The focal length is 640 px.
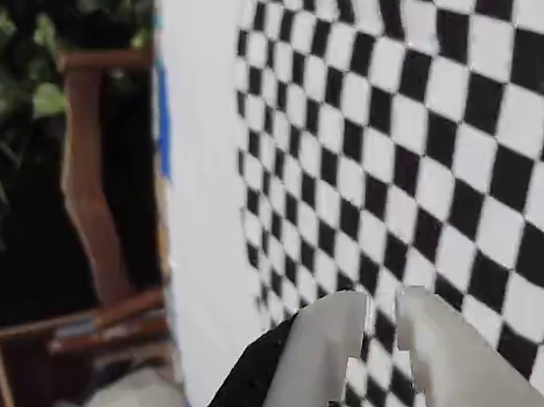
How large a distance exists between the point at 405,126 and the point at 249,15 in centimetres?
17.4

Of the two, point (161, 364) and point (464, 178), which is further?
point (161, 364)

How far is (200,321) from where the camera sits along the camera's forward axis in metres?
0.610

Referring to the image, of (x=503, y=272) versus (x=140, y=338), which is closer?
(x=503, y=272)

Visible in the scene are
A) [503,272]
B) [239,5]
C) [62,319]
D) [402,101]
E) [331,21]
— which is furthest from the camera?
[62,319]

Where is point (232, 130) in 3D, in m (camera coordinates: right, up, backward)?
(-0.028, 0.050, -0.440)

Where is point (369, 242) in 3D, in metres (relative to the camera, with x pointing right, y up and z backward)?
(0.045, -0.018, -0.291)

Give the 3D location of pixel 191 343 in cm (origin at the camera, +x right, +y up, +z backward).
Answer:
(-8.8, -15.0, -66.8)

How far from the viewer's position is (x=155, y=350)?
149.9 cm

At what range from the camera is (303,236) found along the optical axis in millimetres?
357

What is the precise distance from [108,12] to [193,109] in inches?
21.47

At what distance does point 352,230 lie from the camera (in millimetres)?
306

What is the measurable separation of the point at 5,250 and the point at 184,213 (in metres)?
0.667

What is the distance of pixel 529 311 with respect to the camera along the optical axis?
0.652 ft

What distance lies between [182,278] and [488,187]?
1.561ft

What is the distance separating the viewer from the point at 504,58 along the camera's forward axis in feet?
0.630

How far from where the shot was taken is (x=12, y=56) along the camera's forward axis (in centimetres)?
91.7

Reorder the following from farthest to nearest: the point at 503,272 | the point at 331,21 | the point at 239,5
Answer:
the point at 239,5 → the point at 331,21 → the point at 503,272

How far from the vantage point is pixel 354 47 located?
277mm

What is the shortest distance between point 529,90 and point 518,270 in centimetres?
6.1

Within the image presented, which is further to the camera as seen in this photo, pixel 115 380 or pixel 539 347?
pixel 115 380

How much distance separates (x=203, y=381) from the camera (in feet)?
2.139

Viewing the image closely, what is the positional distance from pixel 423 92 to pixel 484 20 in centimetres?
4.5
